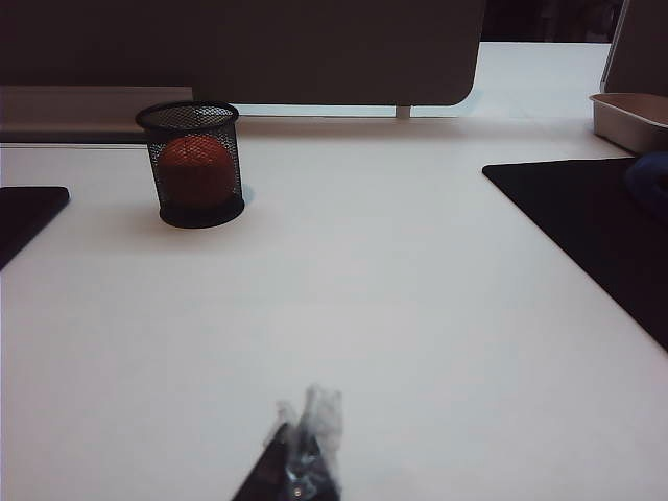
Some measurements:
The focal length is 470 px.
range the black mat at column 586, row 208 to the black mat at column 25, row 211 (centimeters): 56.0
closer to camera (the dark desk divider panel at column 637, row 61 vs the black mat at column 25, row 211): black mat
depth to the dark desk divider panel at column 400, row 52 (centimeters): 70.5
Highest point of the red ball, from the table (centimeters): 8.2
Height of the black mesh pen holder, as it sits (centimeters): 9.6
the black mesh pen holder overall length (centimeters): 12.8
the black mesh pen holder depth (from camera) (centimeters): 42.7
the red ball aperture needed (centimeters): 7.1
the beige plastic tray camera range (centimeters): 61.2
